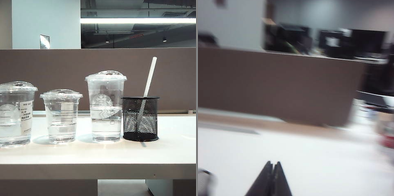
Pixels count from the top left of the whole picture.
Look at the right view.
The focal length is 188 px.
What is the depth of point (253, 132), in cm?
83.1
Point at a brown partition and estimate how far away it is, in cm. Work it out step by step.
Location: (260, 84)
Opposite edges: (261, 115), (267, 52)
Size in pixels = √((267 − 261)² + (115 − 52)²) = 63 px
True size ≈ 31.2 cm
Distance = focal length × true size / size in pixels = 188 × 31.2 / 63 = 93.1 cm
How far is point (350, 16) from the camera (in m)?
4.39
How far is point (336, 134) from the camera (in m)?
0.86
